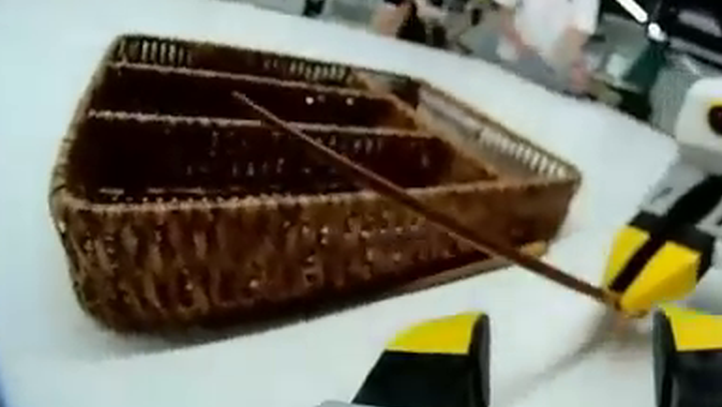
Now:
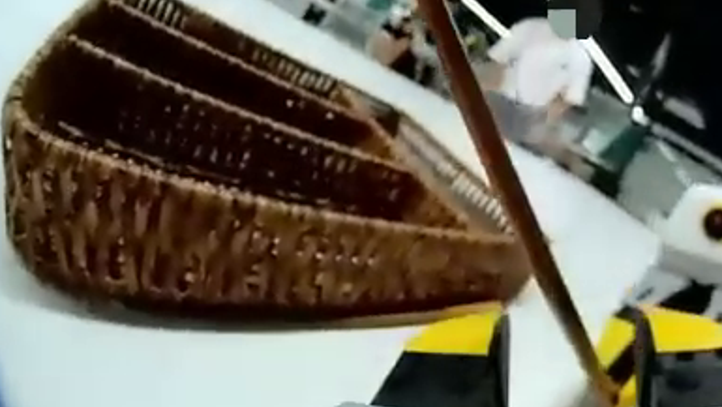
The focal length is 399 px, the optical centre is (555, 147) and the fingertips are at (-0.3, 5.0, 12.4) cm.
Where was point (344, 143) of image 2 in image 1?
[368, 125]
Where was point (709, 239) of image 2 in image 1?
[716, 134]
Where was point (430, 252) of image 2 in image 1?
[467, 207]
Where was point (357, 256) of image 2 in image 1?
[400, 225]
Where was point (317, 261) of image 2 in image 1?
[364, 239]
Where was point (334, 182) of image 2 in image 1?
[367, 163]
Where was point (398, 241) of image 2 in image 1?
[435, 204]
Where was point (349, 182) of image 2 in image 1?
[381, 160]
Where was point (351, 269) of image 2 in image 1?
[397, 239]
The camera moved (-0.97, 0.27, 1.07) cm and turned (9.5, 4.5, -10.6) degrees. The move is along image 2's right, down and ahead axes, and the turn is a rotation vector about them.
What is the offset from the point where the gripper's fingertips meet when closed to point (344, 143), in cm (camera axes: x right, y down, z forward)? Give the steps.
Same point in image 1: (368, 125)
Lens distortion: too large to triangulate
Depth by eye ≈ 29.6 cm
Right of the camera ≈ -17.5 cm
Down from the camera ≈ -0.3 cm
Offset = (right, down, depth) - fingertips = (-17.5, -0.3, 29.6) - (-0.3, 5.0, 12.4) = (-17.2, -5.3, 17.2) cm
Between the fingers? no
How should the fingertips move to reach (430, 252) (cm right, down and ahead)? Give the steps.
Same point in image 1: (467, 207)
Lens distortion: too large to triangulate
Depth by eye ≈ 18.6 cm
Right of the camera ≈ -6.2 cm
Down from the camera ≈ 5.2 cm
Offset = (right, down, depth) - fingertips = (-6.2, 5.2, 18.6) - (-0.3, 5.0, 12.4) = (-5.9, 0.2, 6.2) cm
Between the fingers? no
